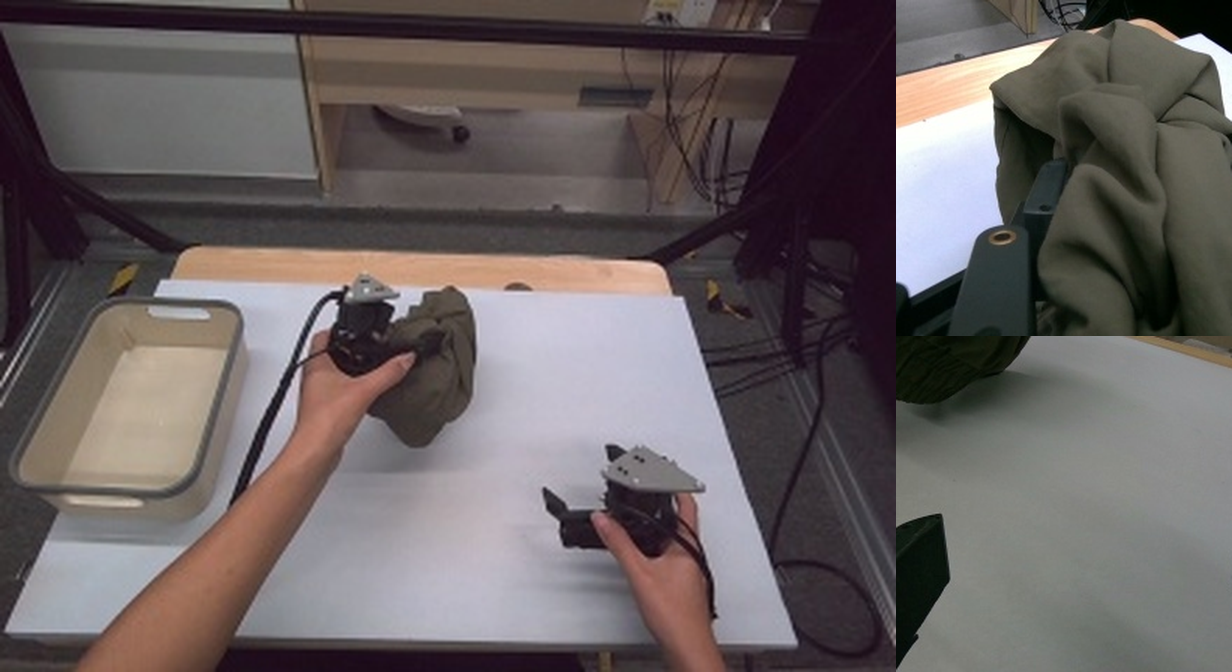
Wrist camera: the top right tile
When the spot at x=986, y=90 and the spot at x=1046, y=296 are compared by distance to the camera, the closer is the spot at x=1046, y=296.
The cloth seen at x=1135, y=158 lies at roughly 2.9 inches from the camera.
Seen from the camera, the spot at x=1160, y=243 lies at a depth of 2.6 inches.
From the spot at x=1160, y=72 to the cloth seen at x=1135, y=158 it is 1.5 inches.
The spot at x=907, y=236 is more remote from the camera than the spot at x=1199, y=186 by 5.9 inches.
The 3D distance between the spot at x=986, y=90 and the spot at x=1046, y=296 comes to 12.5 inches.
